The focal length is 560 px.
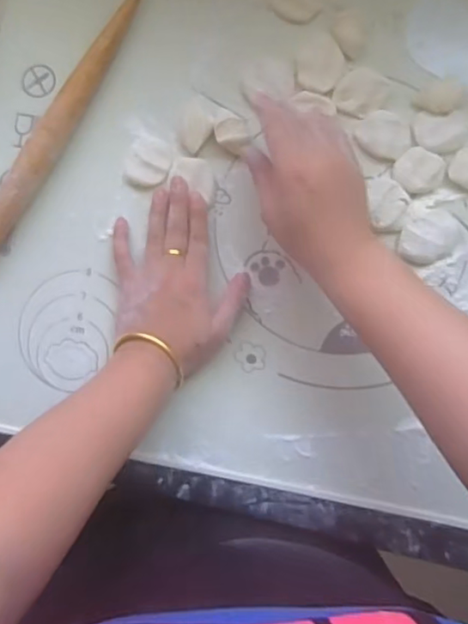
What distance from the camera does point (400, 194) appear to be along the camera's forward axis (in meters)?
0.454

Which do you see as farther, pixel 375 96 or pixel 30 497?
pixel 375 96

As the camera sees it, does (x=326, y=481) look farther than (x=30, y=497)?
Yes

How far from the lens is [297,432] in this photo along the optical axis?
1.546 ft

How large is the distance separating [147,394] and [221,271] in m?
0.119

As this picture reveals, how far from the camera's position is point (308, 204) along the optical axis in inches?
14.11

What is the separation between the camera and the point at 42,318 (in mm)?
462

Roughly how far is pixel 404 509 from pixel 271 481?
100 mm

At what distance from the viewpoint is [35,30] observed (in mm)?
450

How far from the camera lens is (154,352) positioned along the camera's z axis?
1.375 feet

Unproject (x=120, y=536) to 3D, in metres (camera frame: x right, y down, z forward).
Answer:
(-0.093, 0.177, 0.475)

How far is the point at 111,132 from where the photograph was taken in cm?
44.7

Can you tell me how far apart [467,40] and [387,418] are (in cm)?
31.6

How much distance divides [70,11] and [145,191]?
178mm

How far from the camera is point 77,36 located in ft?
1.479

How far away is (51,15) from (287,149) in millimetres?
268

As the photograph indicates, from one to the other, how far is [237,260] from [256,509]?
0.195 meters

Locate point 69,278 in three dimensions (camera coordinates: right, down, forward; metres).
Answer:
(-0.139, -0.028, 0.460)

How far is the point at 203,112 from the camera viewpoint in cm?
44.4

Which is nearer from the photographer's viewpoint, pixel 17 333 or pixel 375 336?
pixel 375 336

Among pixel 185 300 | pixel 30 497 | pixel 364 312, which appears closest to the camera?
pixel 30 497

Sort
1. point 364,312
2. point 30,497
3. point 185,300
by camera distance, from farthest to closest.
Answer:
point 185,300 > point 364,312 > point 30,497

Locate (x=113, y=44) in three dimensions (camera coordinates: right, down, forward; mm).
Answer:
(-103, -229, 441)
